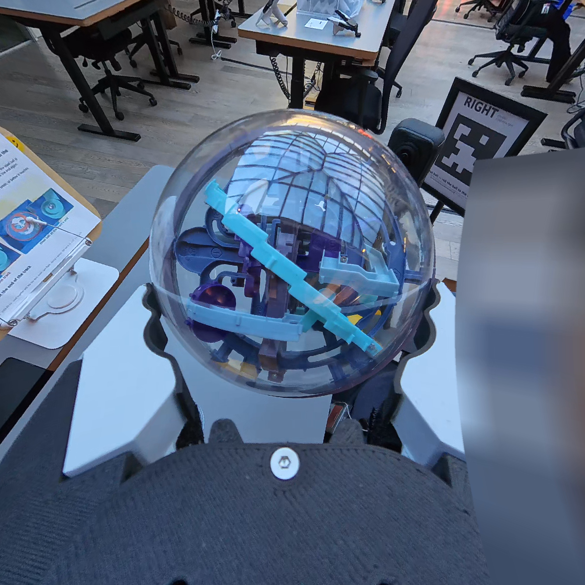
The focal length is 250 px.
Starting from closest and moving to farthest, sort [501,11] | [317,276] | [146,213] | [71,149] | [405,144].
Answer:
[317,276], [405,144], [146,213], [71,149], [501,11]

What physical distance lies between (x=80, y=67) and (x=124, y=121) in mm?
1407

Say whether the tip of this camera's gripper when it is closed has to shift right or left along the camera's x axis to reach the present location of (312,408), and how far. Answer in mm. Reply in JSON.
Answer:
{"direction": "right", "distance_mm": 42}

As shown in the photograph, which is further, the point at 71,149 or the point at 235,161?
the point at 71,149

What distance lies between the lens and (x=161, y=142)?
7.173 ft

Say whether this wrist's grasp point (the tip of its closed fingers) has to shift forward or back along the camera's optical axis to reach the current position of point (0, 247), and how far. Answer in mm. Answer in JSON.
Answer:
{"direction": "forward", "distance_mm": 264}

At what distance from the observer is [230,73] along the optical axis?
2903 millimetres

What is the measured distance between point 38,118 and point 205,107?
5.002ft

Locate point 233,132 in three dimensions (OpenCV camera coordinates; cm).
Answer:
(-2.7, -7.4, 11.3)

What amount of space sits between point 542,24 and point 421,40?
4.992 feet

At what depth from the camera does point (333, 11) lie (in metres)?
1.428

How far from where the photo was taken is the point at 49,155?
2.040 meters

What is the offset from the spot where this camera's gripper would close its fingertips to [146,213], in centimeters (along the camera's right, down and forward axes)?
(-44.8, -22.9, 60.0)

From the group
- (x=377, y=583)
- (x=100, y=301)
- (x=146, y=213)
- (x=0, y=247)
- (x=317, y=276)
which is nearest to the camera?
(x=377, y=583)

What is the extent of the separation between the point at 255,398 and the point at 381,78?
3.728 m

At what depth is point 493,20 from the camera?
14.027 feet

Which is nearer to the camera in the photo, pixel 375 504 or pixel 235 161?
pixel 375 504

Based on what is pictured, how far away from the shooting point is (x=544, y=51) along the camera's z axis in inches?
141.78

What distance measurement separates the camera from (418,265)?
0.112 metres

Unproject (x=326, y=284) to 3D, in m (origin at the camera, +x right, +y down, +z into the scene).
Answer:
(0.015, -0.003, 0.106)

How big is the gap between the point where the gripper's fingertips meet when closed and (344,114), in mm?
1947

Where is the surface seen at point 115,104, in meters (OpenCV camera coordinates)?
(-1.644, -1.745, 2.273)

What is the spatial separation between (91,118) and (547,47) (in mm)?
6165

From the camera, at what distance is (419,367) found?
2.95 inches

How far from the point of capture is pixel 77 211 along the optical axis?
0.505m

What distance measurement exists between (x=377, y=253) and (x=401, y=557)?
9.4 centimetres

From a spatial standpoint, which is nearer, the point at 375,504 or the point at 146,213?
the point at 375,504
